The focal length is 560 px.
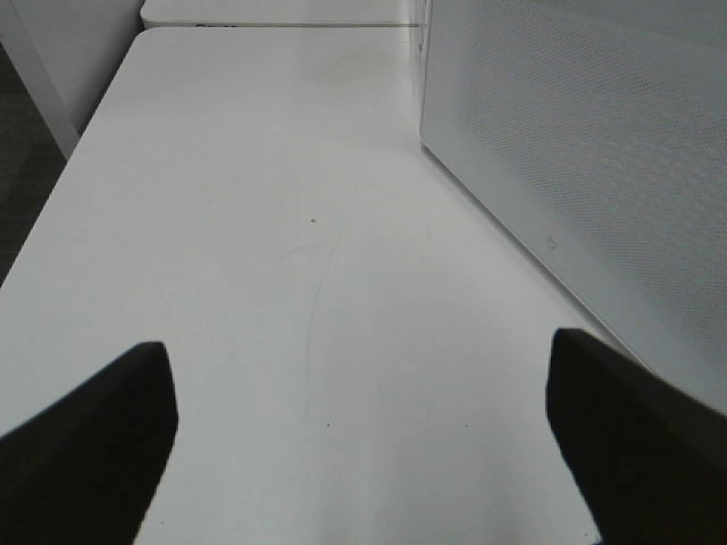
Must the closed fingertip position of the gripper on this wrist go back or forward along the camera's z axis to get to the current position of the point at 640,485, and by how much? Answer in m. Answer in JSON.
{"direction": "back", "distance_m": 0.033}

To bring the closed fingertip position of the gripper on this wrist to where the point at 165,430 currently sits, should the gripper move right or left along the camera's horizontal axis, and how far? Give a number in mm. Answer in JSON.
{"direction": "left", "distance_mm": 40}

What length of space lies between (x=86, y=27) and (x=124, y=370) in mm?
635

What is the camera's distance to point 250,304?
0.44 m

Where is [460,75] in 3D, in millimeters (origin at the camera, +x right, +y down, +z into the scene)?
(79, -138, 451)

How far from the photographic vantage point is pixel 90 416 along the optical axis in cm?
8.8

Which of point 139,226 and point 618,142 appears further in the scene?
point 139,226

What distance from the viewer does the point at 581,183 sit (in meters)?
0.37

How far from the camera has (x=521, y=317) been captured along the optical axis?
0.42 metres

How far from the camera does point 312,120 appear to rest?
589mm

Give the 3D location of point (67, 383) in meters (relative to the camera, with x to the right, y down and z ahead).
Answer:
(-0.205, 0.095, 0.395)

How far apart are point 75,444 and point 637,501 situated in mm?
86

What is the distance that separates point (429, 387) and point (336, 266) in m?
0.13

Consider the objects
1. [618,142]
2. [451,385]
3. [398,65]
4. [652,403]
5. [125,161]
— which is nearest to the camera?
[652,403]

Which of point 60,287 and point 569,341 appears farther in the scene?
point 60,287

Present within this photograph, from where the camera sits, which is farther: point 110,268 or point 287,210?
point 287,210

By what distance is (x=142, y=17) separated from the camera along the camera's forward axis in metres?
0.73

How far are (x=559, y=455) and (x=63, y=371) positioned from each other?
1.122ft

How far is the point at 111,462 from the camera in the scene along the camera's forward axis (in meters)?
0.09

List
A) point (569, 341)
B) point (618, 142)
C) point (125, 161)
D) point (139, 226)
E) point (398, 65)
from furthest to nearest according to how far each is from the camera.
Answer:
point (398, 65) > point (125, 161) > point (139, 226) > point (618, 142) > point (569, 341)

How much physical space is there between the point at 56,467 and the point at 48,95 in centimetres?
58.9

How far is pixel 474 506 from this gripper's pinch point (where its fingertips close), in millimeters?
257

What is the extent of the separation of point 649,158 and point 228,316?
0.30 m

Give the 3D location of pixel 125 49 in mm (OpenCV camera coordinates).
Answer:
(-295, -248, 708)

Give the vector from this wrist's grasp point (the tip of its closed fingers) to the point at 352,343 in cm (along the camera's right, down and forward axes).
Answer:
(-0.6, 3.9, 29.1)

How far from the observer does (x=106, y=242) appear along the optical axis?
0.48 meters

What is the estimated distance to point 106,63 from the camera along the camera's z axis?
0.66 meters
